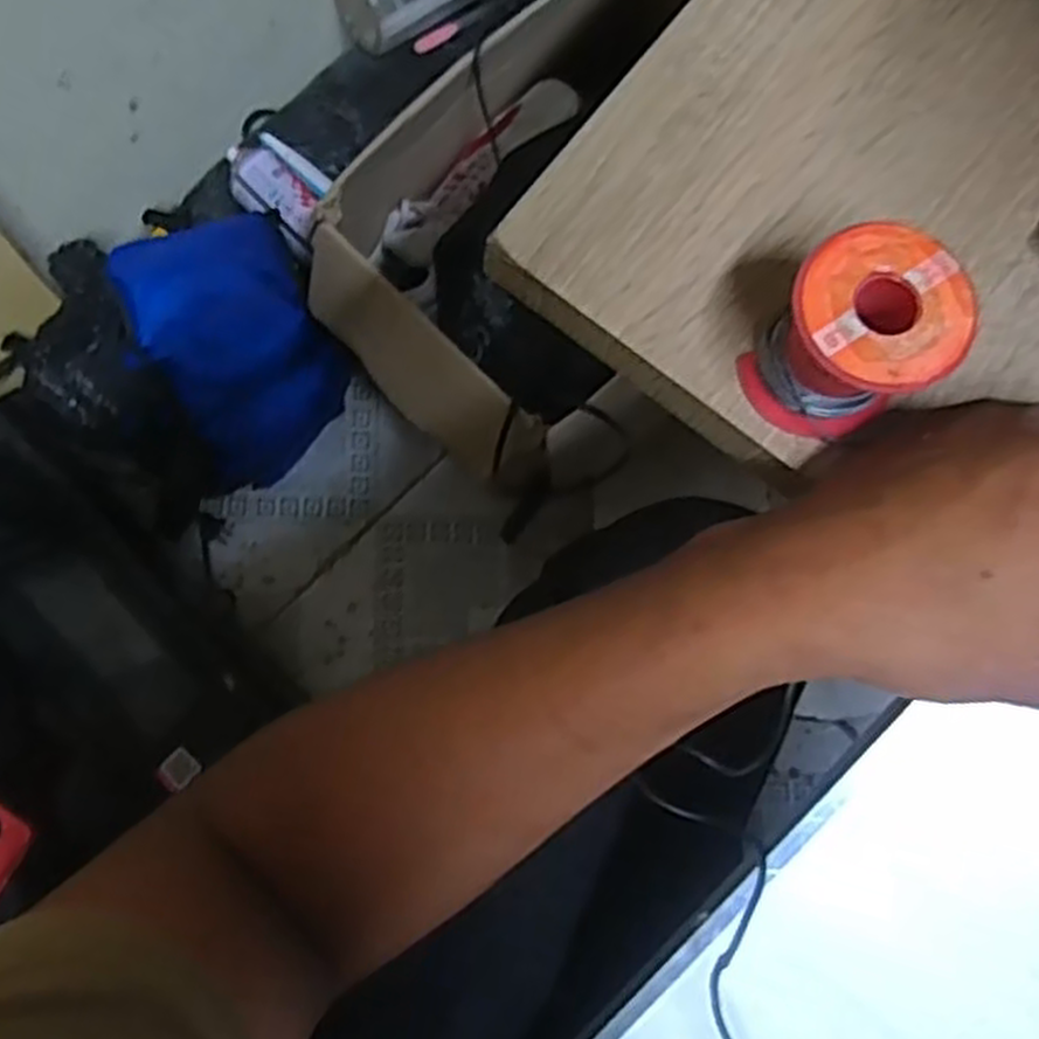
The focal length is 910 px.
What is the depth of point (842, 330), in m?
0.275
